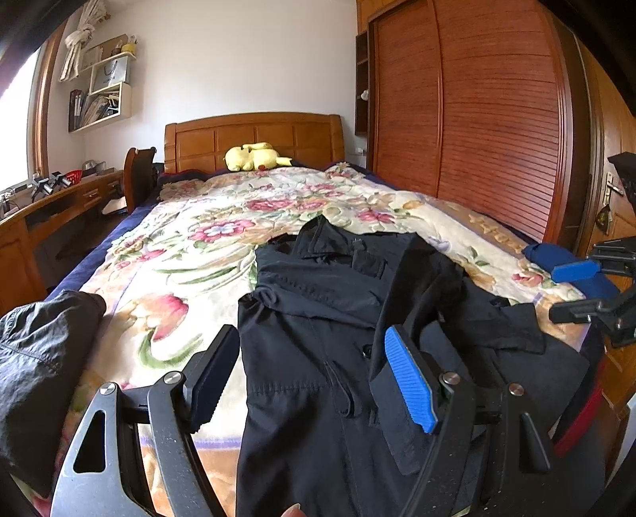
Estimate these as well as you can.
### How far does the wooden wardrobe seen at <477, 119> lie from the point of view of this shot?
About 0.747 m

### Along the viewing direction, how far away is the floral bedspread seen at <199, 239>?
About 0.640 m

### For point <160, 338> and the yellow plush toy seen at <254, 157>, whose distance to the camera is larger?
The yellow plush toy seen at <254, 157>

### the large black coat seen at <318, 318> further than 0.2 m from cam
Yep

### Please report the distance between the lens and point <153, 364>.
About 0.253 m

